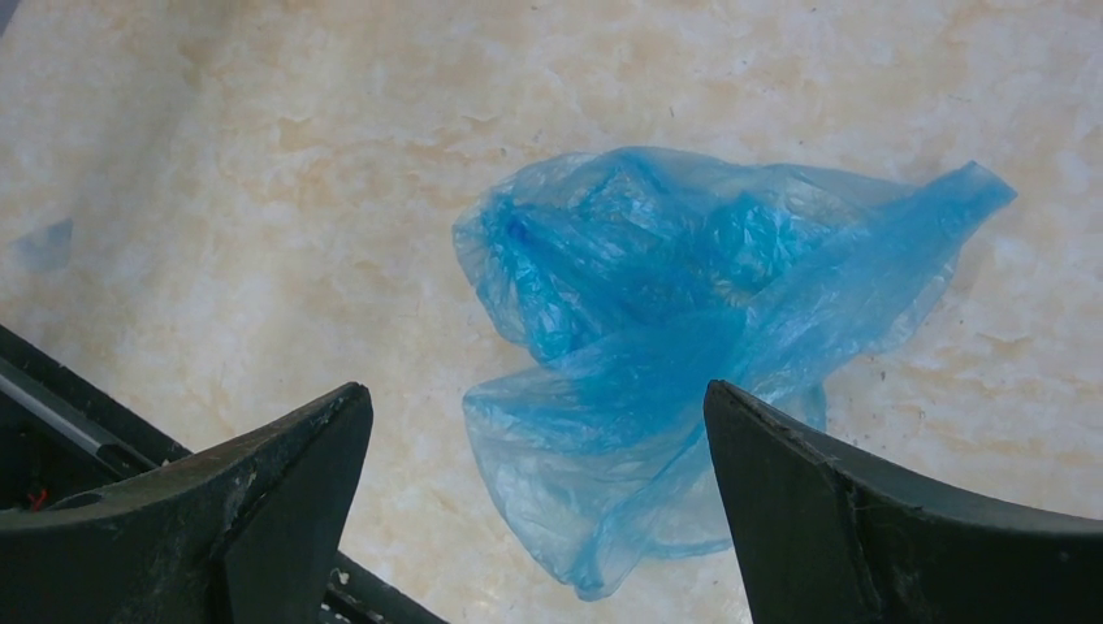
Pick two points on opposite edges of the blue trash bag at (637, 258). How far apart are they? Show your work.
Physical size ≈ 22.5 cm
Edges: (530, 166), (825, 420)
Apparent size = √((825 − 530)² + (420 − 166)²) = 389 px
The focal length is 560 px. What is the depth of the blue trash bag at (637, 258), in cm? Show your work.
Distance from the camera = focal length × physical size / apparent size = 560 × 22.5 / 389 = 32.4 cm
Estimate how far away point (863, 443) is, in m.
0.32
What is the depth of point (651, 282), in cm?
31.6
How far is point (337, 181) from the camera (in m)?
0.41
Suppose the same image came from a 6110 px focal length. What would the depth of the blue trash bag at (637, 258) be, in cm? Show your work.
Distance from the camera = focal length × physical size / apparent size = 6110 × 22.5 / 389 = 353.4 cm
